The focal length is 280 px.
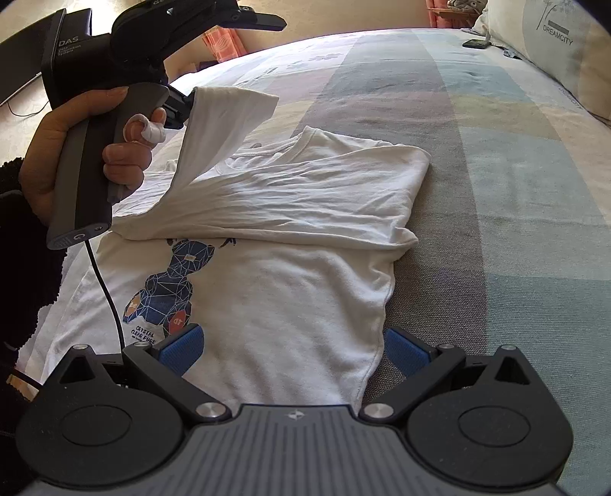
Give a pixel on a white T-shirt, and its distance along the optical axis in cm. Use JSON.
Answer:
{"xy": [298, 298], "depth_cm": 22.2}

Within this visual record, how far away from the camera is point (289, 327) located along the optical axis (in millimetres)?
209

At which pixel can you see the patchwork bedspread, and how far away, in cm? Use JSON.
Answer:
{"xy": [497, 191], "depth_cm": 22.7}

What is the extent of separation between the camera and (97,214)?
12.9 centimetres

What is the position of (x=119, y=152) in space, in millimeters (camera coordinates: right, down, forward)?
(-102, -64, 133)

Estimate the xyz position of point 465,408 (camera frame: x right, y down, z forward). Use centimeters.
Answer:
(4.0, 3.4, 5.1)

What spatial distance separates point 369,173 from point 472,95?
29.6 centimetres

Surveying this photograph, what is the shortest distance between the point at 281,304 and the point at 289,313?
0.039ft

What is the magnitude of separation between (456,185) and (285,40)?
243.4 cm

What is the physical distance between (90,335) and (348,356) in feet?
0.989

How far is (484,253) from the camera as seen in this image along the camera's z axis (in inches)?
7.69

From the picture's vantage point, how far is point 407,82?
1.386ft

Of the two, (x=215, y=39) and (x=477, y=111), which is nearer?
(x=477, y=111)

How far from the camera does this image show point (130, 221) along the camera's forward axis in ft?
1.172

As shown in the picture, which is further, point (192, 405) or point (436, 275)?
point (436, 275)

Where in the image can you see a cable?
(106, 291)

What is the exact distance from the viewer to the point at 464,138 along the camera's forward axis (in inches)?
11.32

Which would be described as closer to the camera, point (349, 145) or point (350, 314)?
point (350, 314)

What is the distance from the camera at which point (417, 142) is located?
1.004 feet

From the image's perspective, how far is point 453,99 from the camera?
350mm
